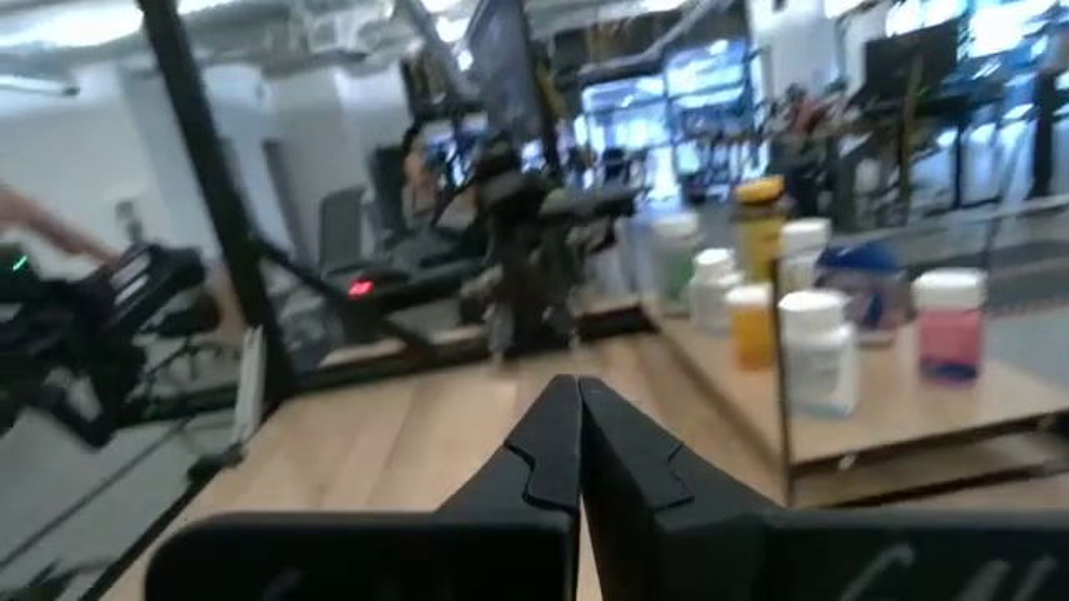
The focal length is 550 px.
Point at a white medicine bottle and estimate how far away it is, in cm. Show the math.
Location: (719, 277)
Edge pixels: (706, 331), (721, 249)
Size in pixels = √((721 - 706)² + (331 - 249)²) = 83 px
Actual size ≈ 8.6 cm
Distance from the camera = focal length · actual size / size in pixels = 550 · 8.6 / 83 = 57.0 cm
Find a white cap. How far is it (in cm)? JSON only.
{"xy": [947, 289], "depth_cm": 37.2}
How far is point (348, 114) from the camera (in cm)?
425.6
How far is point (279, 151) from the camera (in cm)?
422.5
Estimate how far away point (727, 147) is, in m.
4.469
